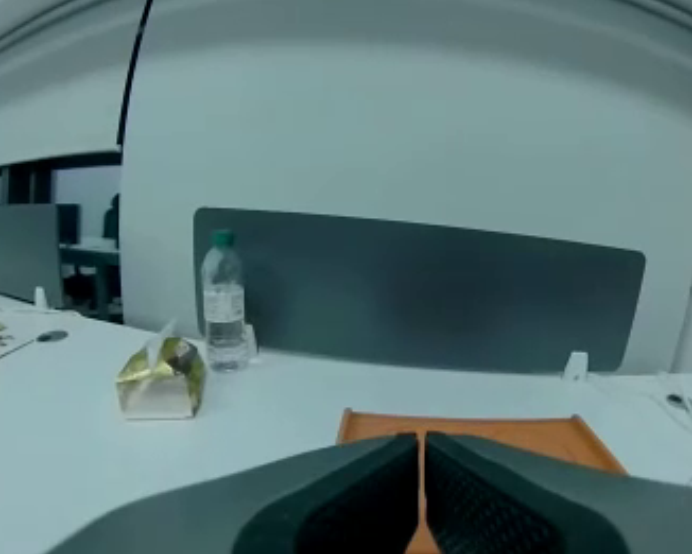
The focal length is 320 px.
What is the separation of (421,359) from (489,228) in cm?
39.1

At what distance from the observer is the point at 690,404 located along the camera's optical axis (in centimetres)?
35.2

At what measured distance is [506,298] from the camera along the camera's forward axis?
1.630ft

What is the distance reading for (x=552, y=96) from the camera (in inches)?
25.12

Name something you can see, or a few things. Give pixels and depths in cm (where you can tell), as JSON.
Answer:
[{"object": "dark partition panel", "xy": [412, 289], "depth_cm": 52.7}, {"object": "clear water bottle", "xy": [223, 298]}, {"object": "gold foil packet", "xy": [160, 381], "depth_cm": 39.3}]

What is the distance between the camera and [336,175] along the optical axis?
790 millimetres

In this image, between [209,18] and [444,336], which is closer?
[444,336]

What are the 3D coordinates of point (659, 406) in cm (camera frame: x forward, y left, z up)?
(37.2, -53.2, -23.6)

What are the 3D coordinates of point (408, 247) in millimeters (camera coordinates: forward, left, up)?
(513, -101, 49)

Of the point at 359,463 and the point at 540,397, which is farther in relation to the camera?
the point at 540,397

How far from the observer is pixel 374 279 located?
21.14 inches

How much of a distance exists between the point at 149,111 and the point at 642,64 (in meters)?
1.448

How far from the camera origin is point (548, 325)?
0.490 m

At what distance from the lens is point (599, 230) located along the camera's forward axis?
66.6cm

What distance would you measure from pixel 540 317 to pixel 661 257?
57.2cm

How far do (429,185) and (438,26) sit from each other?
16.83 inches

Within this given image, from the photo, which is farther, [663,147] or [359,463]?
[663,147]

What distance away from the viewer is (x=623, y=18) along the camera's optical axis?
0.539m
